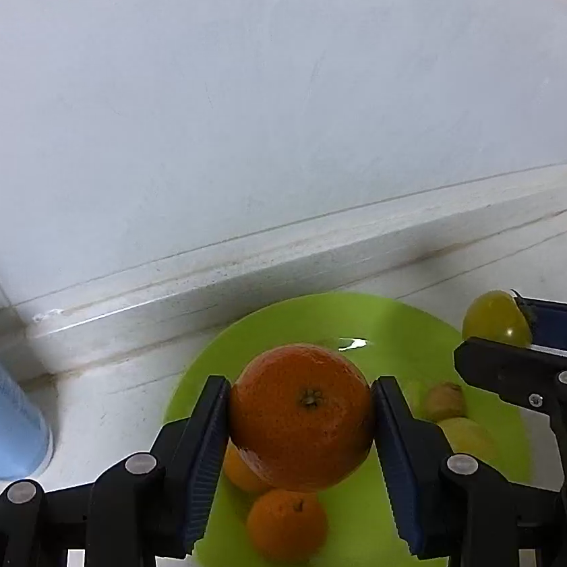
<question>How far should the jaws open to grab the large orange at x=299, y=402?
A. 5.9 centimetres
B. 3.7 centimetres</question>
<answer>B. 3.7 centimetres</answer>
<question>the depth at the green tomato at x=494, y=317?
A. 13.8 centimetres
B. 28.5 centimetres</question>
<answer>A. 13.8 centimetres</answer>
